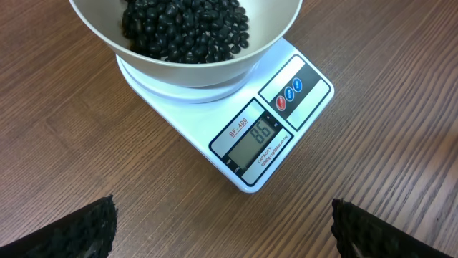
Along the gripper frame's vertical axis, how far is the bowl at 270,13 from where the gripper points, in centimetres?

It's 7.4cm up in the gripper's frame.

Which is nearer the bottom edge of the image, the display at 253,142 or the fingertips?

The fingertips are nearer the bottom of the image than the display at 253,142.

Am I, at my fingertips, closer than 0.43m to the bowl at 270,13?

Yes

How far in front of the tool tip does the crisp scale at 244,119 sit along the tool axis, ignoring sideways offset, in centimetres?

Roughly 13.4cm.

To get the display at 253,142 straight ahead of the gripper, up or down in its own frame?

You'd move down.

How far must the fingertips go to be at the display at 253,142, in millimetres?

I'd put it at 129mm.

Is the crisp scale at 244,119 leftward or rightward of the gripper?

That's right.

